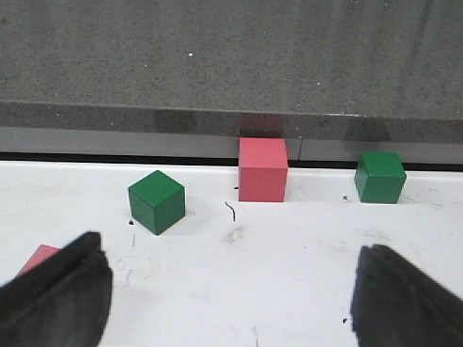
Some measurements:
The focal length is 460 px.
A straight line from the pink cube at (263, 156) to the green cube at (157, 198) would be fourteen centimetres long.
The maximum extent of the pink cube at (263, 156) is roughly eight centimetres.
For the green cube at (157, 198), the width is seven centimetres.
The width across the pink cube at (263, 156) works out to six centimetres.
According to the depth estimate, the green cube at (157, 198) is fifty-three centimetres from the camera.
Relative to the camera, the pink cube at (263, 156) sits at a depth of fifty-eight centimetres.
